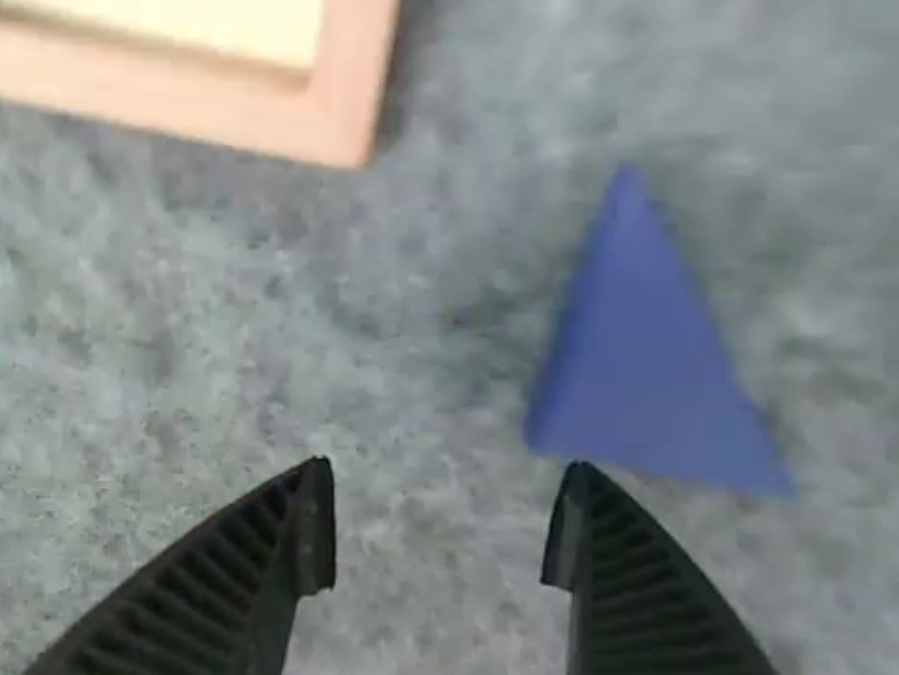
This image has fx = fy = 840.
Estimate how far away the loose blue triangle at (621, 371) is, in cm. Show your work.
True size ≈ 3.6 cm
Edges: (524, 419), (717, 325)
Apparent size = √((717 - 524)² + (419 - 325)²) = 215 px
Distance from the camera = focal length · true size / apparent size = 840 · 3.6 / 215 = 14.1 cm
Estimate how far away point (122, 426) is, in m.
0.16
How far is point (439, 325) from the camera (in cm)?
14.4
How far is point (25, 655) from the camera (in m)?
0.18
